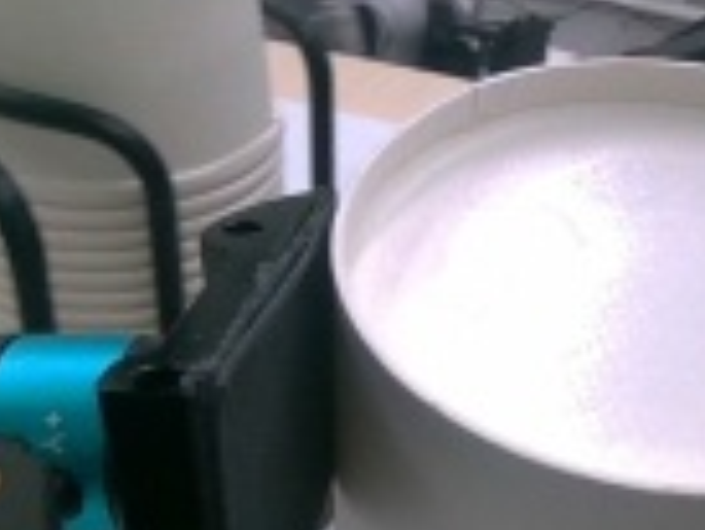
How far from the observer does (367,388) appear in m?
0.08

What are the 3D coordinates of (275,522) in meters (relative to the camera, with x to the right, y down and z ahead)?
(-0.005, 0.019, 0.084)

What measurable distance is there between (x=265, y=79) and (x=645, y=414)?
200 mm

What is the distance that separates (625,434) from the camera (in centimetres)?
7.6

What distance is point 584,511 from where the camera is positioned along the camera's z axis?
7.1cm

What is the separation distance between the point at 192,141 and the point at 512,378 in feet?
0.58

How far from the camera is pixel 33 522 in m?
0.07

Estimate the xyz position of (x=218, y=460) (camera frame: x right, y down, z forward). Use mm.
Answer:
(-8, 13, 75)

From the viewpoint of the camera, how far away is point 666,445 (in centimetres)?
7.5

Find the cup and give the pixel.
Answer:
[671,496]

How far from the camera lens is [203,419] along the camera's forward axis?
74 mm

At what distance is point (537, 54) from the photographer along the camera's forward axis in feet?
6.59

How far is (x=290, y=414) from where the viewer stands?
0.09 meters
